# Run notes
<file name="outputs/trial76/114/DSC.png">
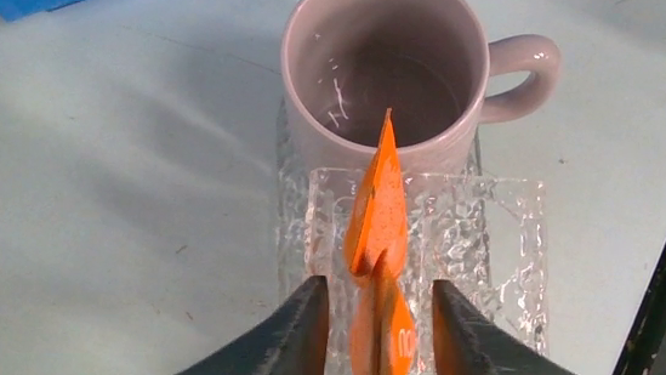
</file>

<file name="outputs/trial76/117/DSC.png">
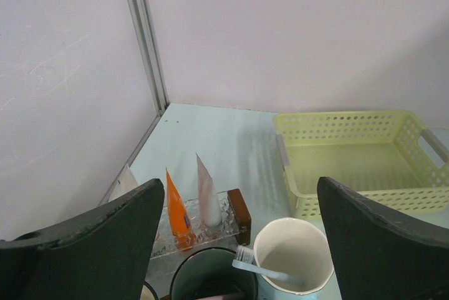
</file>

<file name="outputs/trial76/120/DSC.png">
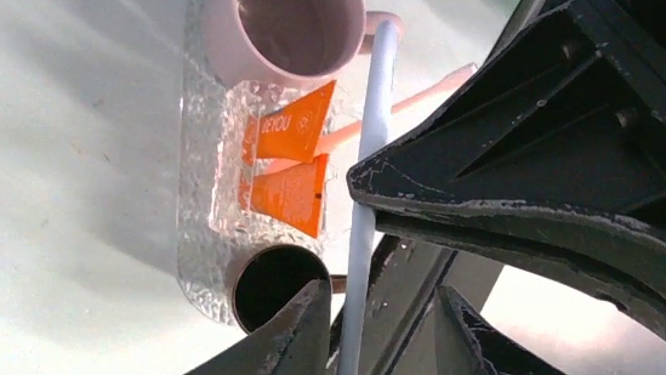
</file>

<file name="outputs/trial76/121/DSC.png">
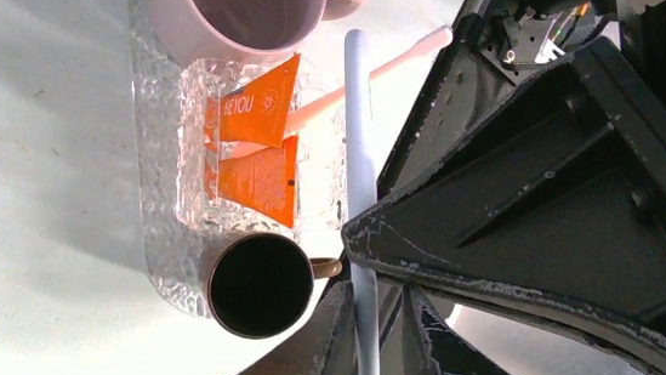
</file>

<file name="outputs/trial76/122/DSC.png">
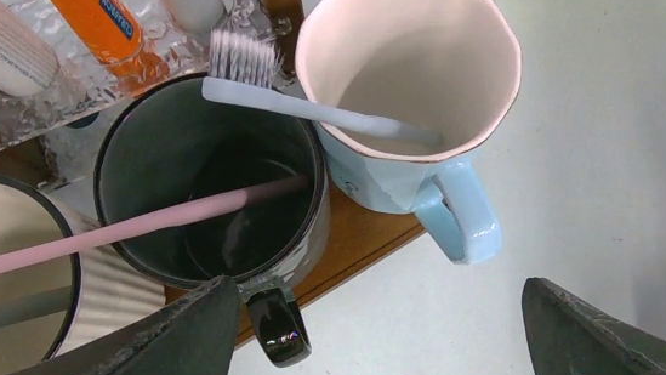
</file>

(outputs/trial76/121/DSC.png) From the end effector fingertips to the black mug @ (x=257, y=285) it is 9.5 inches.
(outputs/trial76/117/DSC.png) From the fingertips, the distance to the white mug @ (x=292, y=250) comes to 8.0 inches.
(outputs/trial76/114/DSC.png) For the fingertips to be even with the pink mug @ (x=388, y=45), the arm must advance 6.6 inches.
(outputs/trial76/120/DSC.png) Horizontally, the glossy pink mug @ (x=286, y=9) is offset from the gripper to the left.
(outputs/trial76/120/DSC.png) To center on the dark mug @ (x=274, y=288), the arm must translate left.
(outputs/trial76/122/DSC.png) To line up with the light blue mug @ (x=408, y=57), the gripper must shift right.
